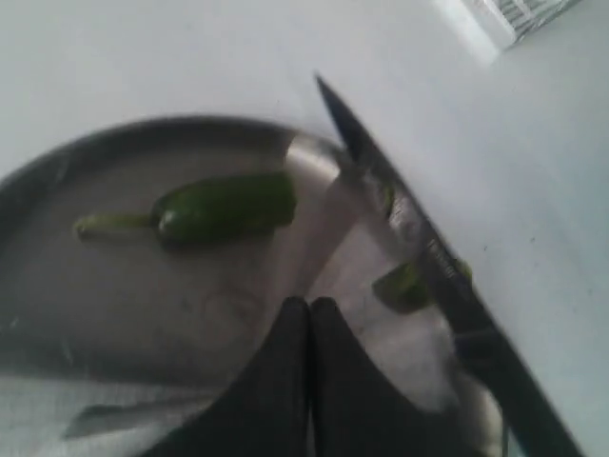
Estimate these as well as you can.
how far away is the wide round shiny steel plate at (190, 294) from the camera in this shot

20.8 cm

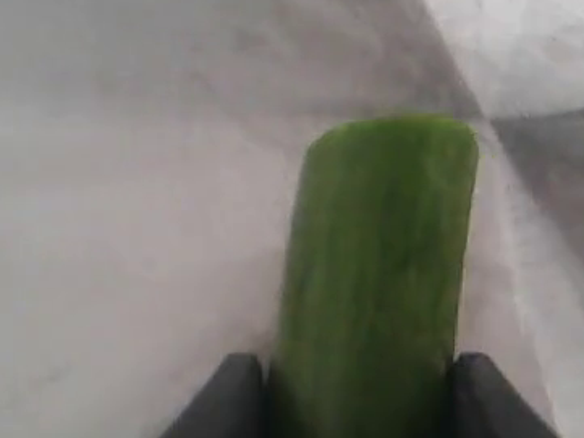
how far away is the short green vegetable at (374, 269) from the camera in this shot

11.1 cm

